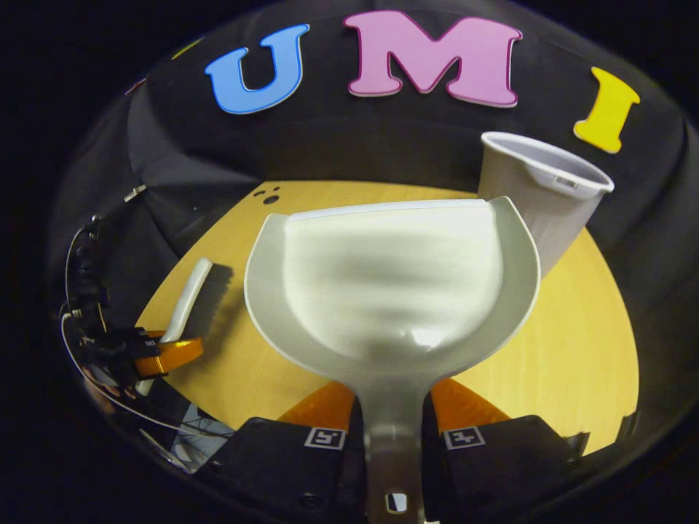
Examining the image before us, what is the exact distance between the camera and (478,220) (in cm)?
16.1

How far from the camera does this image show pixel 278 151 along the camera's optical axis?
0.612 meters

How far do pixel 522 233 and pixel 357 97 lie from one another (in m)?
0.502

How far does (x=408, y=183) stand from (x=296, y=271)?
524mm

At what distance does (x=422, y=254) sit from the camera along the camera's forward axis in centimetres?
16.6

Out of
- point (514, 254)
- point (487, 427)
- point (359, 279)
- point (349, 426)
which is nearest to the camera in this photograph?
point (487, 427)

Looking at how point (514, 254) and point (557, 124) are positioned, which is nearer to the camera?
point (514, 254)

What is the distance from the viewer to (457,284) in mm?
152

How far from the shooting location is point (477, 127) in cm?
37.9

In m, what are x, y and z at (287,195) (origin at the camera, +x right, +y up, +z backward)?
(-0.171, 0.201, -0.592)

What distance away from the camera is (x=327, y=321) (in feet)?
0.552

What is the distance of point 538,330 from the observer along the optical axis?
0.233 m

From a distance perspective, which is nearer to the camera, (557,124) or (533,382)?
(533,382)

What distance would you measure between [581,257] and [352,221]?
0.482 m

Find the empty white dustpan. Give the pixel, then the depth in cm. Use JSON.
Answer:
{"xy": [391, 280], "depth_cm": 17.0}

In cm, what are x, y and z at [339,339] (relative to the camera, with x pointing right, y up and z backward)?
(-0.9, -6.3, -15.9)

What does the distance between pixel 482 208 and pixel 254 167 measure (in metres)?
0.760

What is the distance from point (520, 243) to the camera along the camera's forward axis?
0.126 meters
